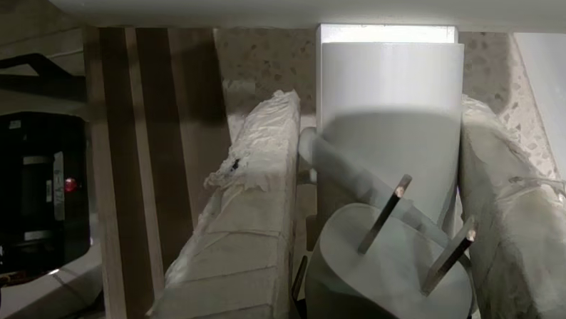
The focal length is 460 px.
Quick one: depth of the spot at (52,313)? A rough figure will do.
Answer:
Approximately 855 mm
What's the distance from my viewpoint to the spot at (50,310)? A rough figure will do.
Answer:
Approximately 855 mm
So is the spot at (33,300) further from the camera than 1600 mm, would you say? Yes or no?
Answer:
No
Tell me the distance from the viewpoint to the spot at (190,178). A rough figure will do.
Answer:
Approximately 770 mm
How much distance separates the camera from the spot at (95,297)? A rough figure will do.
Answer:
Approximately 851 mm
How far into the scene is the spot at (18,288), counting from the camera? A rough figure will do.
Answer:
Approximately 867 mm
